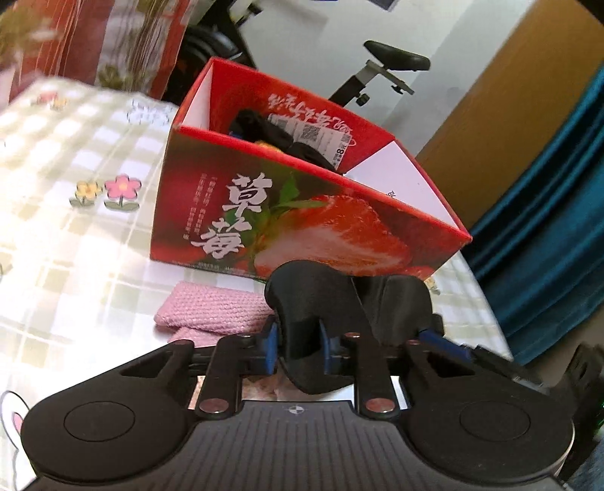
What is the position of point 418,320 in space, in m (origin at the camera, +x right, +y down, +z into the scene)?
(0.112, 0.059, 0.243)

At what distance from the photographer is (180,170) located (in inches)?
6.50

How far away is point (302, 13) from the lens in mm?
899

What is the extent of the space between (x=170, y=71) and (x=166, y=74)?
1.9 cm

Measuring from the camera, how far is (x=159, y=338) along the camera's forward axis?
0.188 metres

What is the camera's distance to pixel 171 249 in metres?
0.220

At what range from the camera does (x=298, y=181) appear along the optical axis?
188 mm

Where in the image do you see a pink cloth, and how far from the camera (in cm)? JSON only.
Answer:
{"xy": [215, 308], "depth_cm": 20.3}

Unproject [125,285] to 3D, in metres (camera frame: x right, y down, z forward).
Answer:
(-0.140, 0.024, 0.199)

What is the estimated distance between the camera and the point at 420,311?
0.812 feet

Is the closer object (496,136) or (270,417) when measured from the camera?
(270,417)

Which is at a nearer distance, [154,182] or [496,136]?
[154,182]

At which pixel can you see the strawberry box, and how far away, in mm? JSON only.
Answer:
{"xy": [302, 211], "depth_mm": 209}

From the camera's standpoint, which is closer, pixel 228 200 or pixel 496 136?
pixel 228 200

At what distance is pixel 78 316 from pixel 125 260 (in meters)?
0.067

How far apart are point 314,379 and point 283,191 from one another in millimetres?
124

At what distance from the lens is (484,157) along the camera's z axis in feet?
2.204

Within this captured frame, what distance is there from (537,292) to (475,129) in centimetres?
48.4

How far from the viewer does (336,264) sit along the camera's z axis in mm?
266
